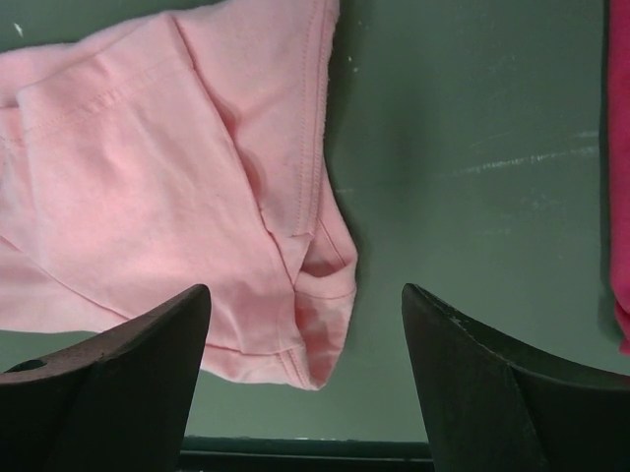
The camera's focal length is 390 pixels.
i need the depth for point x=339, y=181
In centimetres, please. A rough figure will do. ~20 centimetres
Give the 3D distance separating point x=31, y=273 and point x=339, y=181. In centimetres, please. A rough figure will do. ~21 centimetres
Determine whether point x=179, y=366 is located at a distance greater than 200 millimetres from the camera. no
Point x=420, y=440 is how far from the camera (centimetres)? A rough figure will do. ~26 centimetres
